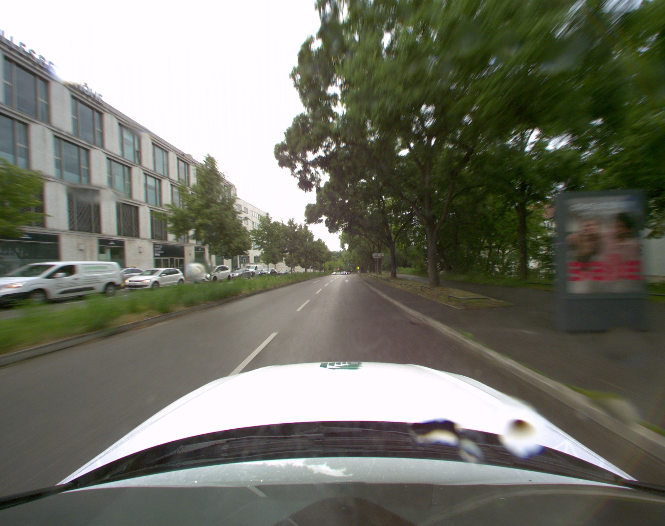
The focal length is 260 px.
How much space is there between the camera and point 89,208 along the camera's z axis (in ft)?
75.5

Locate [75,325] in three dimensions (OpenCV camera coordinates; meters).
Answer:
(-5.46, 1.32, 5.61)

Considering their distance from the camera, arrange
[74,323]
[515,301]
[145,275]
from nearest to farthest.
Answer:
[74,323] < [515,301] < [145,275]

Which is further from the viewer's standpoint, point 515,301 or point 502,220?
point 502,220

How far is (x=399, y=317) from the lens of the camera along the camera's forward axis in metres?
7.52

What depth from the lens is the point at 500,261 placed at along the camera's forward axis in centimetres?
2295

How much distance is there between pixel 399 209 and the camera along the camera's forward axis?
22.8 m

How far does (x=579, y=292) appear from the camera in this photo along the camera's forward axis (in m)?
4.57

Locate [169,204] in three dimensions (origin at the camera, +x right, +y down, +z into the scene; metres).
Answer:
(-6.55, -2.31, 10.50)

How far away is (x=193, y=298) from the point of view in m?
9.61

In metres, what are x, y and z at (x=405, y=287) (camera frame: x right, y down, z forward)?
(4.22, 1.40, 14.69)

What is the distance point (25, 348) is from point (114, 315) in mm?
1693

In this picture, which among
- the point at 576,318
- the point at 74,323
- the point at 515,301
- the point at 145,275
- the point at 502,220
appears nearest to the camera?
the point at 576,318

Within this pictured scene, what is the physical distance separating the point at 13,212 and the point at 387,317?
679 inches

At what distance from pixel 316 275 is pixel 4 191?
33.2m

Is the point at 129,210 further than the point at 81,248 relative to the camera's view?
Yes

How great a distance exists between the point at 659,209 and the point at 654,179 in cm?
771

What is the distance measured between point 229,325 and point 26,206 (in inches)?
525

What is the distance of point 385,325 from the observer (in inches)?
258

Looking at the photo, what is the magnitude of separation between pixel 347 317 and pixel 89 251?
86.2ft

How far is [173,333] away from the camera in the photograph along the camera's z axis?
20.5 ft

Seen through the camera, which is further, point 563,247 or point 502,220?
point 502,220

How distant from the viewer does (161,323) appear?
7401 millimetres
